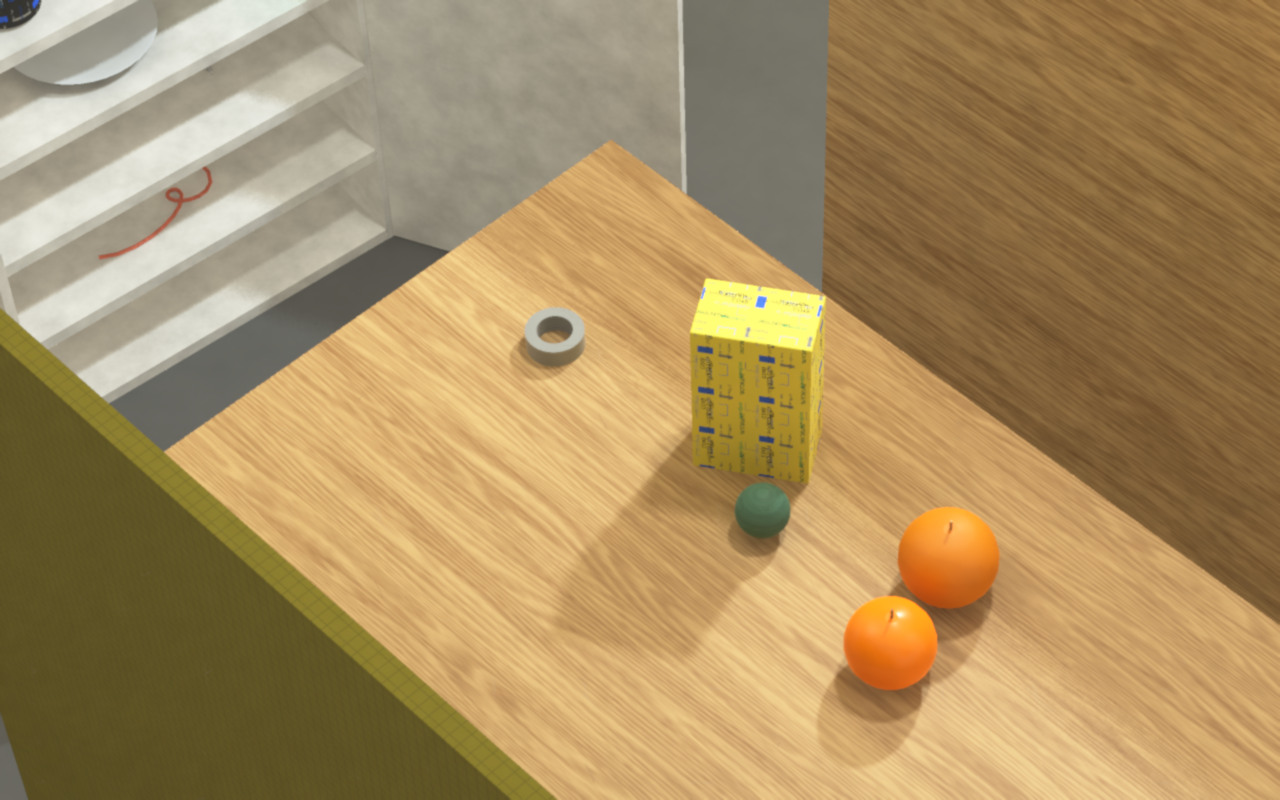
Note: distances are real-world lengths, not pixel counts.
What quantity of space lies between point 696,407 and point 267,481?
1.226 feet

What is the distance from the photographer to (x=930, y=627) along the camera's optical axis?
2.498 metres

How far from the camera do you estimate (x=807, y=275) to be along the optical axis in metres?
4.094

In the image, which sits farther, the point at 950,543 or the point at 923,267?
the point at 923,267

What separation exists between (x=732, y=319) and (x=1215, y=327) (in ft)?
1.923

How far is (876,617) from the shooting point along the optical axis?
249.0 cm

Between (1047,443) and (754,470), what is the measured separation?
67.0cm

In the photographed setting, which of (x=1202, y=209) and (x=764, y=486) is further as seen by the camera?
(x=1202, y=209)

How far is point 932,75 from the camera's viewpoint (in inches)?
119.53

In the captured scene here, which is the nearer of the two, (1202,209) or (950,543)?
(950,543)

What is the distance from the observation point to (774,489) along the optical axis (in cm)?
260.6

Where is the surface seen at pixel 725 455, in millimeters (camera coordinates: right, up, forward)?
(72, -47, 2660)

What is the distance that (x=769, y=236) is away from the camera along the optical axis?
4140 mm

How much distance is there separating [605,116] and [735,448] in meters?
1.238

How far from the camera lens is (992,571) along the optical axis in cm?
254.1

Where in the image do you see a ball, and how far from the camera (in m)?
[762, 510], 2.594 m

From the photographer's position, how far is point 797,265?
410.5cm

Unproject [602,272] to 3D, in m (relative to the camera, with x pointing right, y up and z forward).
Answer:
(-0.034, 0.114, 2.826)
